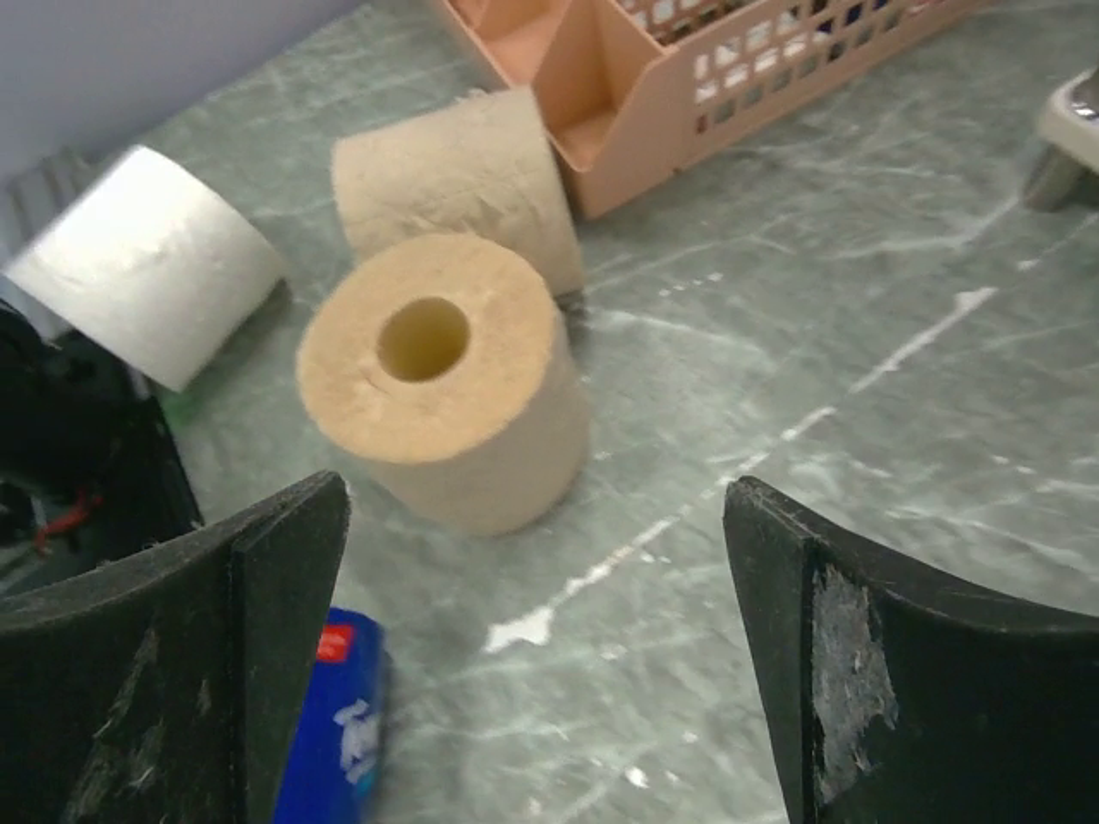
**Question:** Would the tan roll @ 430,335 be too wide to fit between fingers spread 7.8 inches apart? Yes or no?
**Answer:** no

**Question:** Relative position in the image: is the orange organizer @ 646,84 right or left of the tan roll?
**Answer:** right

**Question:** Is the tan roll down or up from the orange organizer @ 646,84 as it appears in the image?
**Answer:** down

